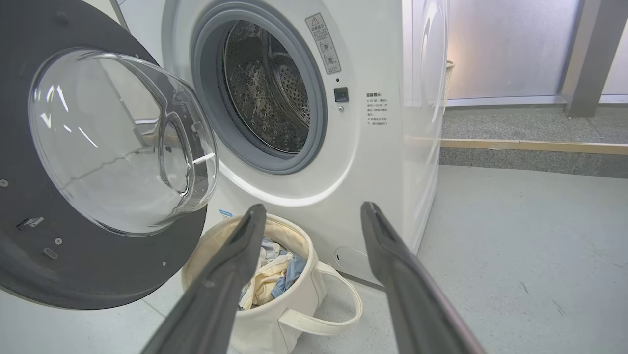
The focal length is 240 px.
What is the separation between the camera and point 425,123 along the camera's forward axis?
0.487 metres

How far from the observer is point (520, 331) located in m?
0.466

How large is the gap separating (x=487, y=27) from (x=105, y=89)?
1.306m

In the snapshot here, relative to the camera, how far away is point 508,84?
1.046 metres

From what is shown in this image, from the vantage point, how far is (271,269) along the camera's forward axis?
0.484 m

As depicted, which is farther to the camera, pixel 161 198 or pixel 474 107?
pixel 474 107

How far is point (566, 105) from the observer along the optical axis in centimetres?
91.0

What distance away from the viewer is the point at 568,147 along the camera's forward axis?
77.0 cm

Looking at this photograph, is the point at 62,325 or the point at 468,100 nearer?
the point at 62,325

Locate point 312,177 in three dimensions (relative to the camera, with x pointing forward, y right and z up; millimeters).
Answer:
(526, -5, -2)

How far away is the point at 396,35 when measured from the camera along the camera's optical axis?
29.0 cm

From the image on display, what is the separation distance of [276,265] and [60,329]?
73.6cm

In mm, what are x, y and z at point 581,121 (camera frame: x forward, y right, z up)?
(855, 997, 208)

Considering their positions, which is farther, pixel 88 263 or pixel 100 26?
pixel 100 26

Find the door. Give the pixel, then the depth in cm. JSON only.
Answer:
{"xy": [74, 275], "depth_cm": 27.9}

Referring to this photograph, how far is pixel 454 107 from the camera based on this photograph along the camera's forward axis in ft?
3.711

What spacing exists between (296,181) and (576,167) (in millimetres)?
957

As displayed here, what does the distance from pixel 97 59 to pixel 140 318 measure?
2.212 ft
